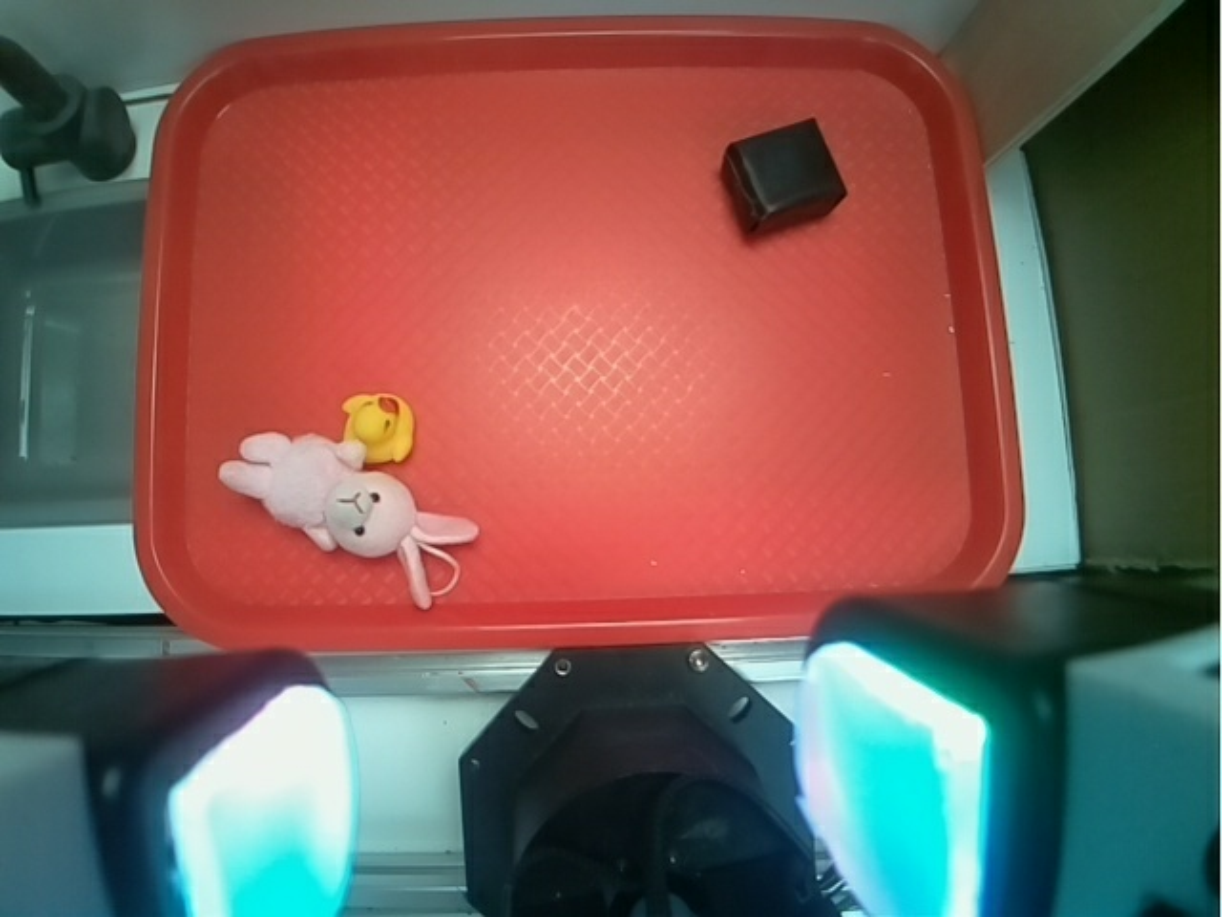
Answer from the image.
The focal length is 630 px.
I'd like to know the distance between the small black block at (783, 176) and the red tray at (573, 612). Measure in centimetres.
approximately 22.7 centimetres
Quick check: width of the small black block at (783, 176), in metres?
approximately 0.052 metres
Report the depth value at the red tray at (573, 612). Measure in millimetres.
approximately 281 millimetres
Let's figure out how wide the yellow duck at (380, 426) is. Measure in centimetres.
approximately 3.0 centimetres
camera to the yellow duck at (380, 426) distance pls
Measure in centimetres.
approximately 27.2 centimetres
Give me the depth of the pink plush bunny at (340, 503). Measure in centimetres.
approximately 26.2 centimetres
